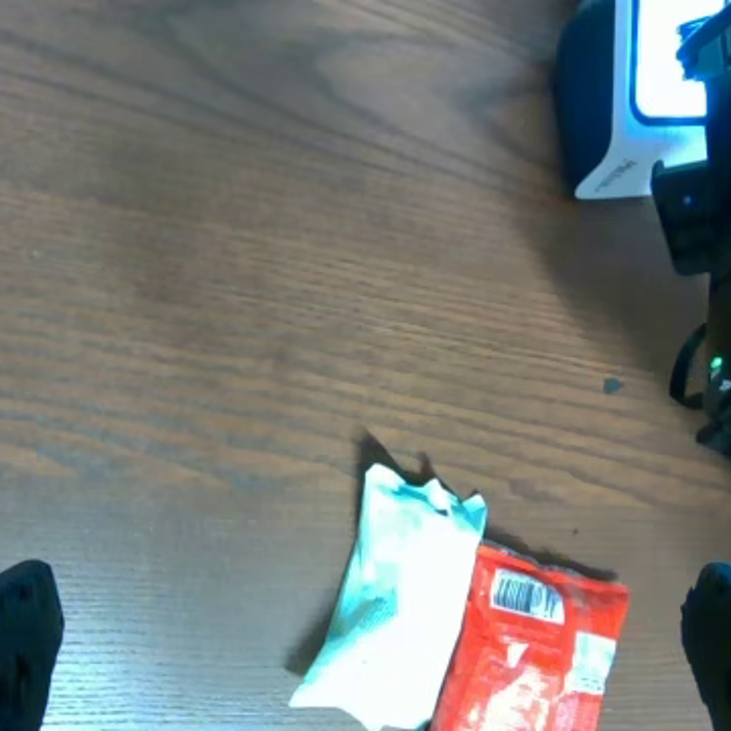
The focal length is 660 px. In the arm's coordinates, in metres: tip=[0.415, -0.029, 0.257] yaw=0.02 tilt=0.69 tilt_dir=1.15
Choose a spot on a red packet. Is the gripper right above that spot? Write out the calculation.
Red packet: at (545, 612)
Where the gripper would land: (195, 505)
Gap right in the image ~ 0.188 m
Gap up in the image ~ -0.059 m
Image right, in the arm's axes = (cos(yaw), sin(yaw)) = (cos(0.02), sin(0.02)) = (1.000, 0.020)
Image up, in the arm's axes = (-sin(yaw), cos(yaw)) = (-0.020, 1.000)
Move = gap right * image right + gap up * image up = 0.188 * (1.000, 0.020) + (-0.059) * (-0.020, 1.000) = (0.189, -0.055) m
New position = tip + move = (0.415, -0.029) + (0.189, -0.055) = (0.604, -0.084) m
Distance to move = sqrt(0.189**2 + (-0.055)**2) = 0.197 m
Lined up (within 0.02 m)? 0.197 >= 0.02, so no
